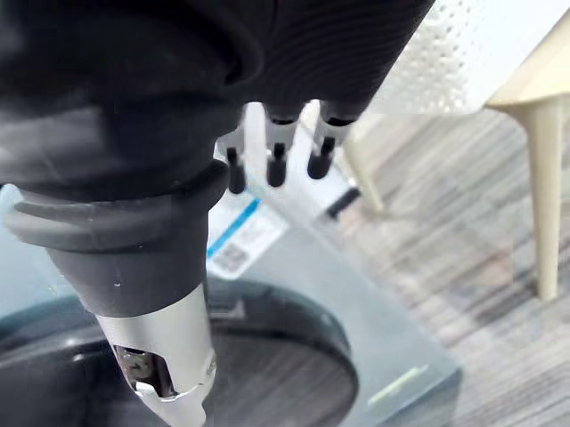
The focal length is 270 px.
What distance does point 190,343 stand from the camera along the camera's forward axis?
0.07 metres

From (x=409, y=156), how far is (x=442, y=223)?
264 mm

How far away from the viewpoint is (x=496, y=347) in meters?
0.51

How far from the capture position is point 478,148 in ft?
2.26

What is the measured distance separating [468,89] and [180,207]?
0.25 metres

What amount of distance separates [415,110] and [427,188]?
58.5cm

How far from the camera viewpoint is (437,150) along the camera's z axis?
76.9 cm

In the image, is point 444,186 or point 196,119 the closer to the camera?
point 196,119

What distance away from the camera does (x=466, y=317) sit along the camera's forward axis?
0.56 meters

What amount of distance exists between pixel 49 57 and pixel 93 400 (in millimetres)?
215

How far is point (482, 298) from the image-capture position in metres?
0.55

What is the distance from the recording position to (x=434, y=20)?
0.17 metres

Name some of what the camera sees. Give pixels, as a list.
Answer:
- table leg (545, 178)

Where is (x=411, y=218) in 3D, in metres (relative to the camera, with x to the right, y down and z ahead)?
(0.368, -0.017, 0.737)

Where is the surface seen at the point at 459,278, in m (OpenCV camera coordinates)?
(0.403, 0.121, 0.597)

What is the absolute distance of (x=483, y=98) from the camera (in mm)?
220

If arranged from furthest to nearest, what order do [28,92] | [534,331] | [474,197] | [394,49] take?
[474,197]
[534,331]
[394,49]
[28,92]

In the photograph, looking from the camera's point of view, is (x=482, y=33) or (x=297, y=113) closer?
(x=297, y=113)
